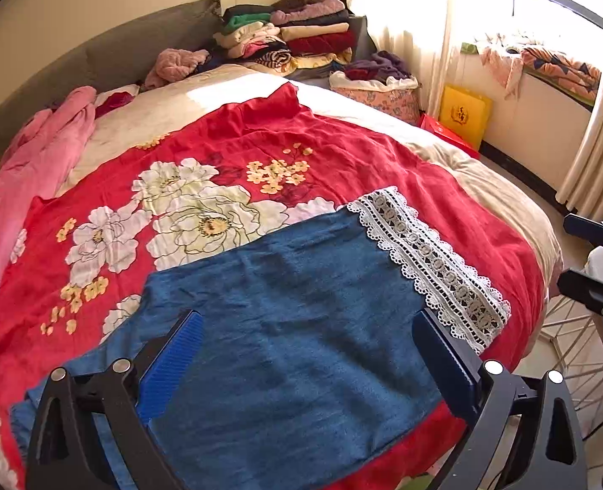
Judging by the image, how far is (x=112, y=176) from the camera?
1.296ft

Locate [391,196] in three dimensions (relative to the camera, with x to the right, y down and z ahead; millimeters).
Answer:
(100, -54, 273)

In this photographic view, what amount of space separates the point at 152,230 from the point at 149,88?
5.209 ft

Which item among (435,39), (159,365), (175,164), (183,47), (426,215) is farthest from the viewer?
(183,47)

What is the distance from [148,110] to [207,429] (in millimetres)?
1133

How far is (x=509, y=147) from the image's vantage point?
42.01 inches

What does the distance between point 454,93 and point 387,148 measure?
1.26 metres

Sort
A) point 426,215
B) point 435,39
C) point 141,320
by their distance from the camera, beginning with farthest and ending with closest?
point 435,39 → point 426,215 → point 141,320

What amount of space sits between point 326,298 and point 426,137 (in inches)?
15.67

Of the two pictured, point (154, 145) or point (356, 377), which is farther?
point (154, 145)

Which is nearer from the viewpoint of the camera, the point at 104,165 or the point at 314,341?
the point at 314,341

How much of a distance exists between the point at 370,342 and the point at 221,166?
0.34 m

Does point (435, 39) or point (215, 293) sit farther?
point (435, 39)

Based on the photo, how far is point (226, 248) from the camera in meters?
0.28

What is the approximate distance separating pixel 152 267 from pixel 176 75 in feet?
4.98

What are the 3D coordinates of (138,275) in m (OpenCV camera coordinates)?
(-0.190, 0.036, 0.257)

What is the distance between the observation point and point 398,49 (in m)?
1.31

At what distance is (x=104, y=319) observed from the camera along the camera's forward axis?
0.22 metres

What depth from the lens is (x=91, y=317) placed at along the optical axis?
0.725 feet

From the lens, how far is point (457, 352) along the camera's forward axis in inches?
2.84

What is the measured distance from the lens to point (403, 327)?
20.3cm

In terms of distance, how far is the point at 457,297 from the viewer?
7.99 inches

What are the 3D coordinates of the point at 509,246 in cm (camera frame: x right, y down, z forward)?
(26.8, 0.3, 25.6)
